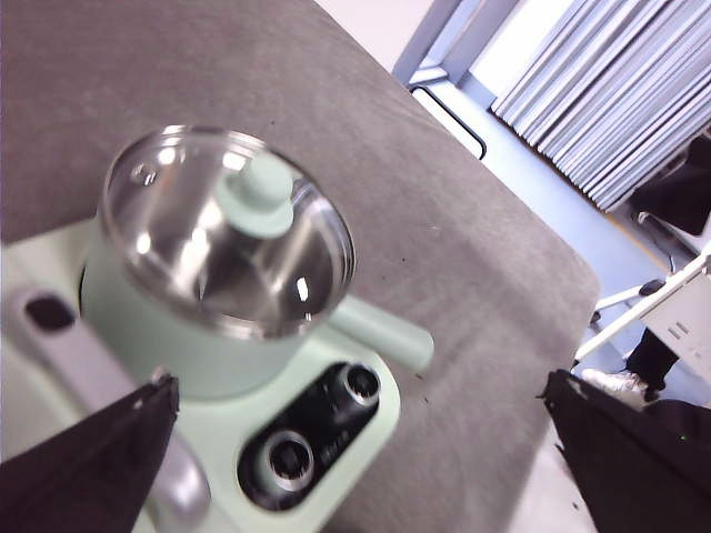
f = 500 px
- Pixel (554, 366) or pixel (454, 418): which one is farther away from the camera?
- pixel (554, 366)
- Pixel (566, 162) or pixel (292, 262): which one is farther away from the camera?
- pixel (566, 162)
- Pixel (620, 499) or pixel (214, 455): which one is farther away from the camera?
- pixel (214, 455)
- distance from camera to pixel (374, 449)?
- about 0.366 m
